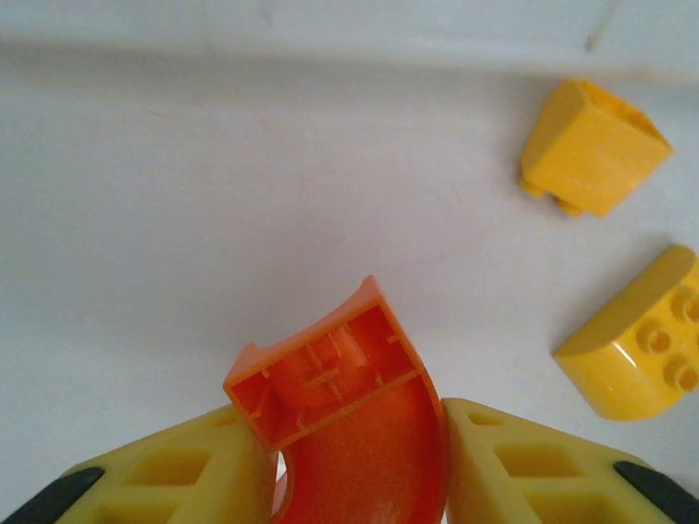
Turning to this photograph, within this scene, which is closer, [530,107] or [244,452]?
[244,452]

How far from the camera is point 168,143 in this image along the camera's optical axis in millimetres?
141

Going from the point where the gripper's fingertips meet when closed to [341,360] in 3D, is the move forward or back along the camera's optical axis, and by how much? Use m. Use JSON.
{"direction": "back", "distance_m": 0.020}

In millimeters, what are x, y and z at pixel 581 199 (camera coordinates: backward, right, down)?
(-142, 77, -21)

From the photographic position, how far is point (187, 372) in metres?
0.143

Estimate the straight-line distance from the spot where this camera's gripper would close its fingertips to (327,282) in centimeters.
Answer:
6.2

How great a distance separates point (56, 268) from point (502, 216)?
152 mm

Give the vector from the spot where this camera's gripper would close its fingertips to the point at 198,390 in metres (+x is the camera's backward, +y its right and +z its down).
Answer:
(-0.051, -0.053, 0.009)

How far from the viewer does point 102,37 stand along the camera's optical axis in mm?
110

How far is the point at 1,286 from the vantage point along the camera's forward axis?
0.447 feet

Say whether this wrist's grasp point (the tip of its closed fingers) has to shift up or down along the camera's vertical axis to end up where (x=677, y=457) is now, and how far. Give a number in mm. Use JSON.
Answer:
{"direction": "down", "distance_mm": 41}

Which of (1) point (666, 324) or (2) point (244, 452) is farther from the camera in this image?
(1) point (666, 324)

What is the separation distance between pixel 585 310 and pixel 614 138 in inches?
2.52

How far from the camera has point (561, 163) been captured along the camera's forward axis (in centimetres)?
13.5

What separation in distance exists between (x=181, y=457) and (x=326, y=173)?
0.100 meters

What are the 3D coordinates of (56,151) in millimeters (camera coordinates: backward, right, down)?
(-137, -95, -35)

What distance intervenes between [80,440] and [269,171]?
0.357 ft

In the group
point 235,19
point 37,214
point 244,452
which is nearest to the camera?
point 244,452

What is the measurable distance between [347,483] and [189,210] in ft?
0.329

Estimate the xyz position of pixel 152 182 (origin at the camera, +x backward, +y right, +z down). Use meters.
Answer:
(-0.140, -0.065, -0.026)

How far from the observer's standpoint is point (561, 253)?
0.514 feet

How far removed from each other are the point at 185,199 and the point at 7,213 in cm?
5.6

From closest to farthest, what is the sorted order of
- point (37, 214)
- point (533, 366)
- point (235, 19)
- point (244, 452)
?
point (244, 452), point (235, 19), point (37, 214), point (533, 366)

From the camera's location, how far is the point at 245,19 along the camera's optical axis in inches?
4.28

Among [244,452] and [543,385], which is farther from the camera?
[543,385]

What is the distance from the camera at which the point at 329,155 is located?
0.480 feet

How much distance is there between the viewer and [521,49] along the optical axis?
4.69 inches
